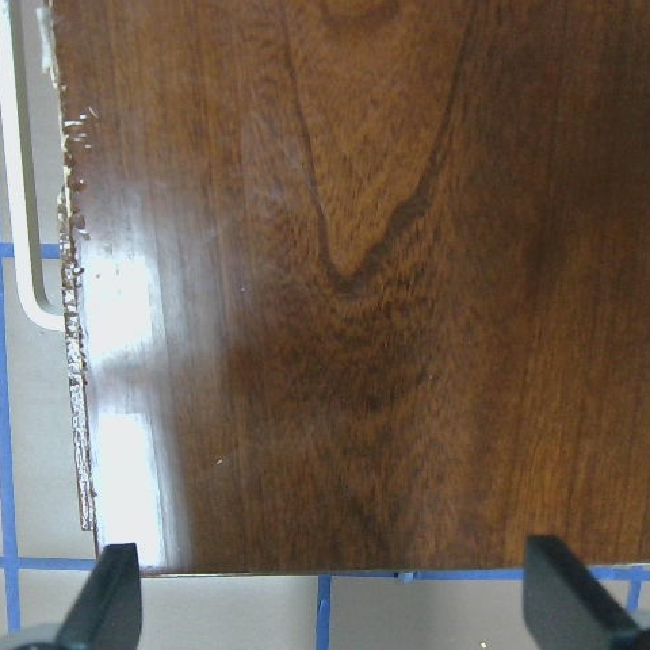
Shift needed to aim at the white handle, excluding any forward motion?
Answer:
Left by 12.2 centimetres; up by 5.2 centimetres
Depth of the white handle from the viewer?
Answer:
28.4 centimetres
